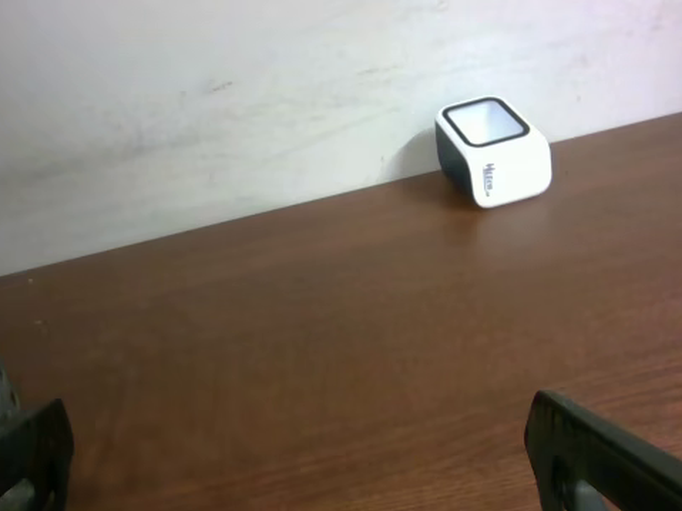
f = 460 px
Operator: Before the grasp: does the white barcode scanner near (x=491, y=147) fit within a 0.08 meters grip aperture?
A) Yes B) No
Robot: B)
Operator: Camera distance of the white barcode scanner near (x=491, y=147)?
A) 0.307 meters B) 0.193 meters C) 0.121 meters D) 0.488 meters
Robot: D)
